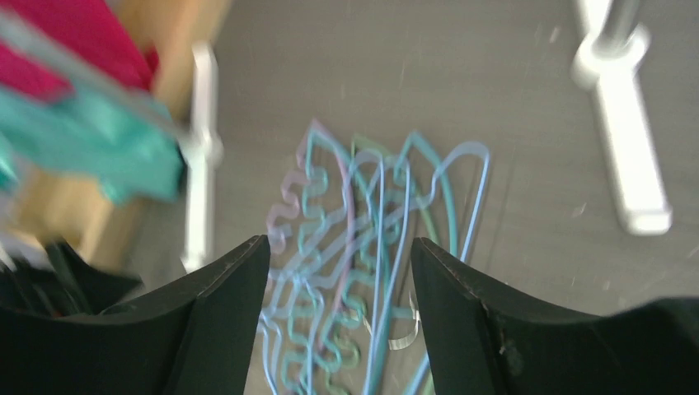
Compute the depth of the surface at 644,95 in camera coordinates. 35.0 centimeters.
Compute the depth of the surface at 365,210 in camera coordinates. 42.2 centimeters.
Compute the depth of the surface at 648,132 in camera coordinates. 34.0 centimeters.
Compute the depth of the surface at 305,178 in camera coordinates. 46.6 centimeters.
